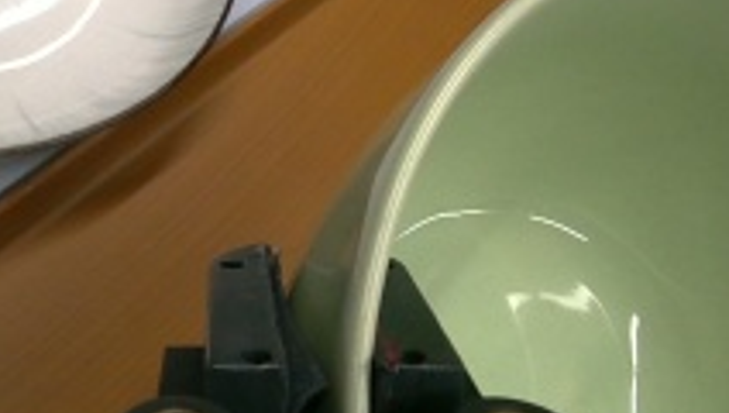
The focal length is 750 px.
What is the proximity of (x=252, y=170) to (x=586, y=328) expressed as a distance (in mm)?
109

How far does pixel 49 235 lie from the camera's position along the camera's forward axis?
7.79 inches

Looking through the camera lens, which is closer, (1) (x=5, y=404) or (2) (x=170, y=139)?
(1) (x=5, y=404)

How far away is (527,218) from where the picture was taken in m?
0.186

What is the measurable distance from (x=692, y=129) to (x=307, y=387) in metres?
0.121

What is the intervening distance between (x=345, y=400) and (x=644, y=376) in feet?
0.429

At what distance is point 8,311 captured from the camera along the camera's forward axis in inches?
7.27

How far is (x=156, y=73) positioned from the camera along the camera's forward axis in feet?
0.688

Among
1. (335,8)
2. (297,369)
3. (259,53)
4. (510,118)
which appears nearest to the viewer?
(297,369)

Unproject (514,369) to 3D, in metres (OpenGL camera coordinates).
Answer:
(0.034, -0.038, -0.179)

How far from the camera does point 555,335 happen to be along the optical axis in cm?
18.5

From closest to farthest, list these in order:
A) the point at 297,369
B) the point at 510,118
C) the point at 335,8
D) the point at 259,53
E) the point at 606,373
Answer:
1. the point at 297,369
2. the point at 510,118
3. the point at 606,373
4. the point at 259,53
5. the point at 335,8

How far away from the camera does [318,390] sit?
0.082 m

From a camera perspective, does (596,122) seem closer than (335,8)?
Yes

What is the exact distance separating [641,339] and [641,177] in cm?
3.9

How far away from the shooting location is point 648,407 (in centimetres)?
18.8

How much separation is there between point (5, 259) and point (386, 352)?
0.146m

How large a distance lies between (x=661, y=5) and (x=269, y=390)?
0.095 metres

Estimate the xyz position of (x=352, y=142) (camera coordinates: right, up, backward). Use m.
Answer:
(-0.005, 0.021, -0.261)

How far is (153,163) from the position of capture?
0.222m

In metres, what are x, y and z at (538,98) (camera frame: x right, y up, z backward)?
(0.034, 0.021, -0.160)

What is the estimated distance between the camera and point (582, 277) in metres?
0.189

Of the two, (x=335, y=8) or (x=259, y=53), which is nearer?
(x=259, y=53)
